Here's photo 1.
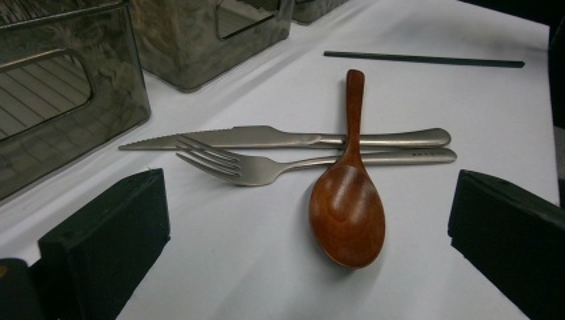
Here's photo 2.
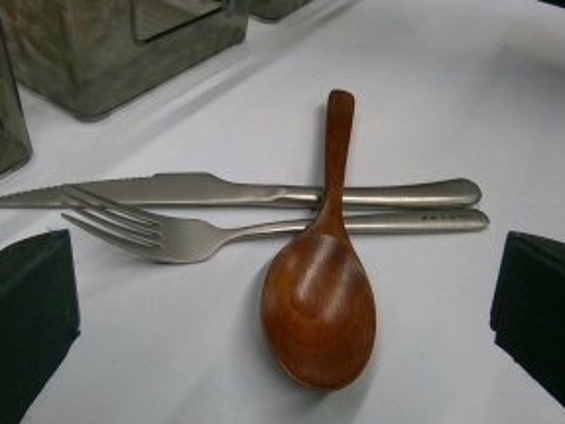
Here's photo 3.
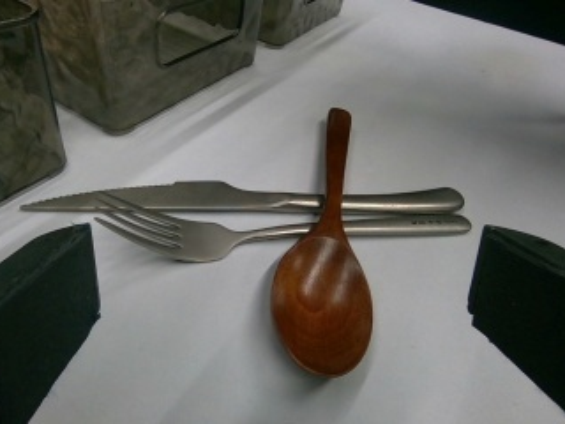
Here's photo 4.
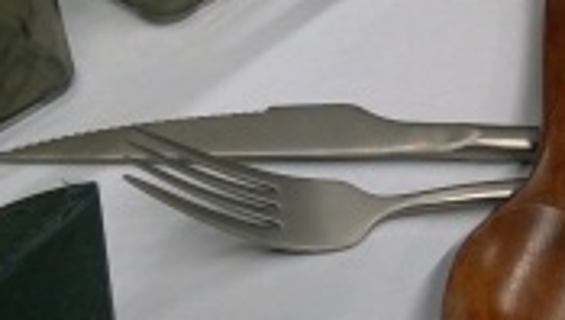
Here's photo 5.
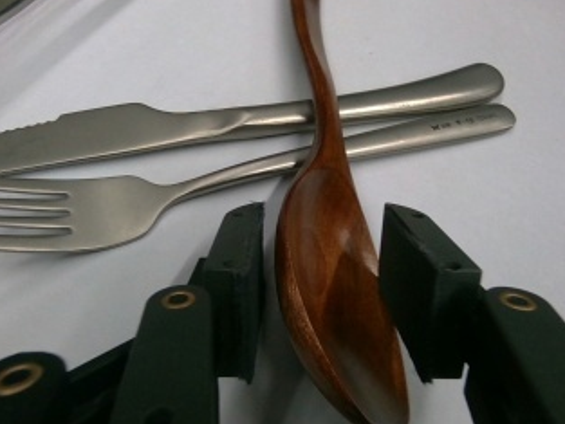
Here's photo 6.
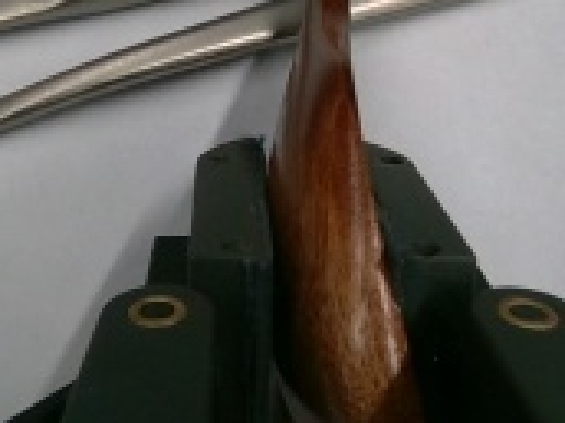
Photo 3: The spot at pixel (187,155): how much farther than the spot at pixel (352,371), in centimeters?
6.9cm
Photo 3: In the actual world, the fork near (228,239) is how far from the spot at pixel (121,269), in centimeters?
5.0cm
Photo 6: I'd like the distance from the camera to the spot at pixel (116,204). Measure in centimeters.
11.6cm
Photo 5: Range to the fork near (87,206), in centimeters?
11.5cm
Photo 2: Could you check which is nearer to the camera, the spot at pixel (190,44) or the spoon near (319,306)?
the spoon near (319,306)
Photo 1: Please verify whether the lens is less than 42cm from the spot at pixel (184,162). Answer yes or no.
yes
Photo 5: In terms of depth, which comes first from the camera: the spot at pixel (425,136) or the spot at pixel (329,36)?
the spot at pixel (425,136)
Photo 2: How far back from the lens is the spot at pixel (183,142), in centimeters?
22.0cm
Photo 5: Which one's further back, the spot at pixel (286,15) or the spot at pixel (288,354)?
the spot at pixel (286,15)
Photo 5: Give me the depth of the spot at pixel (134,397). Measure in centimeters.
4.7cm
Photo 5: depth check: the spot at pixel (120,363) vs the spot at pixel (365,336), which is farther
the spot at pixel (365,336)
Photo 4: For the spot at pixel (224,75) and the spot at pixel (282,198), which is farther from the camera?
the spot at pixel (224,75)
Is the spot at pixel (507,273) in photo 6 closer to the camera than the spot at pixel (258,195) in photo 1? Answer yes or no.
yes
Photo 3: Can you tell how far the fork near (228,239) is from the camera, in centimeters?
18.1cm
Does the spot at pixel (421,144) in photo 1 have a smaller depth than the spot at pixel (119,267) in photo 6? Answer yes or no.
no
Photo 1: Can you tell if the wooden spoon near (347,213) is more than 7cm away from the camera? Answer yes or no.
yes
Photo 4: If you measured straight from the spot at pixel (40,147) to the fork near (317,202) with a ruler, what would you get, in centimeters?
7.7cm
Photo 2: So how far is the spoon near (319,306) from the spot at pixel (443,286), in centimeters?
7.1cm
